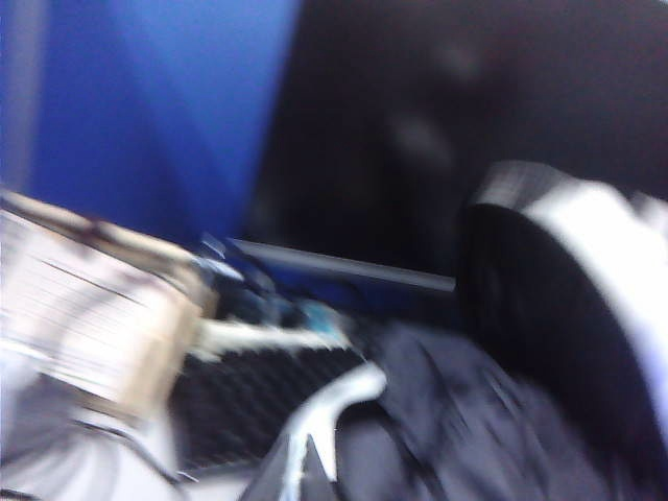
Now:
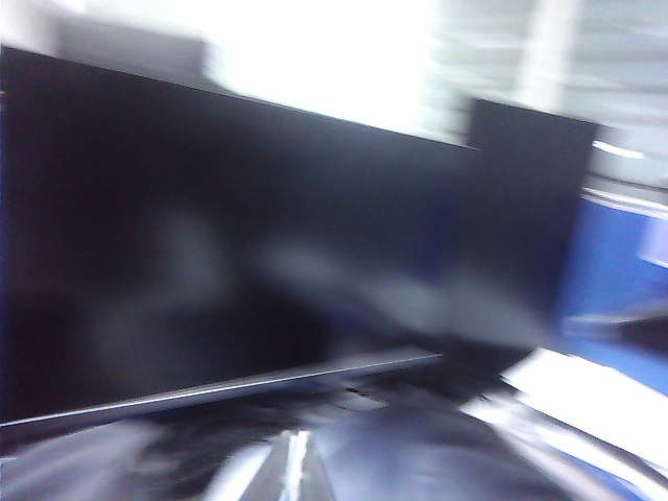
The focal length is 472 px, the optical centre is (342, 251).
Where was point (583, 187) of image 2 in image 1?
out of view
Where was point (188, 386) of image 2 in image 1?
[405, 271]
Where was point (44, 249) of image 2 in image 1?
[319, 78]
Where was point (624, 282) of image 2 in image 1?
out of view
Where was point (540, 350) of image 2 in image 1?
out of view
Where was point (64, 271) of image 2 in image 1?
[330, 107]
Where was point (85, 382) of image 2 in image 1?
[319, 233]
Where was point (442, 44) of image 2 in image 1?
out of view
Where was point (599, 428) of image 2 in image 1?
out of view
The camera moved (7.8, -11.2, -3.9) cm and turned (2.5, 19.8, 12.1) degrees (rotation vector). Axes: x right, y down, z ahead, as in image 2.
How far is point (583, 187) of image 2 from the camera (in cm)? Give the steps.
Match in image 1: out of view, so can't triangulate
Depth ≈ 88.8 cm
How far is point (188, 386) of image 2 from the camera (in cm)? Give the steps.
Match in image 1: (405, 271)
Lens distortion: small
Without the rotation = (405, 271) rotated by (-2.5, -19.8, -12.1) degrees = (246, 296)
Disparity in y = 296 − 386 = -90 px
Pixels from centre = 296 − 251 = 45 px
Depth = (focal length × move down − pixels from centre × move ahead) / disparity = (472 × (-11.2) − 45 × (-3.9)) / (-90) = (-5286.4 − (-175.5)) / (-90) = -5110.9 / (-90) = 56.8 cm
